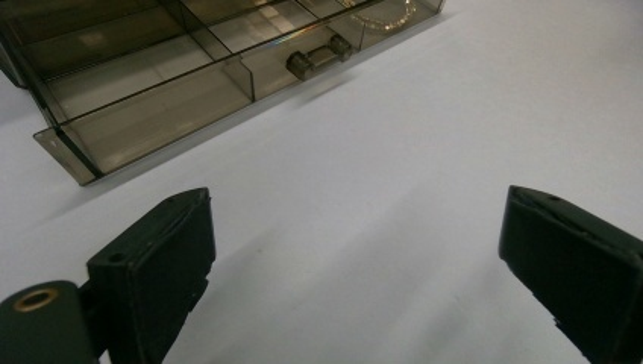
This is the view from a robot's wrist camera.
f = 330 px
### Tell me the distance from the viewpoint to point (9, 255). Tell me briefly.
In camera coordinates, point (9, 255) has a depth of 112 mm.

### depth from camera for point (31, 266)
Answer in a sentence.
The estimated depth of point (31, 266) from the camera is 111 mm.

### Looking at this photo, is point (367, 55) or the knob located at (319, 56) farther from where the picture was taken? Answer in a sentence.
Out of point (367, 55) and the knob located at (319, 56), the one further from the camera is point (367, 55).

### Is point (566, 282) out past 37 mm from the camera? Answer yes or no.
Yes.

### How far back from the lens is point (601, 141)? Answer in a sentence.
From where the picture was taken, point (601, 141) is about 166 mm away.

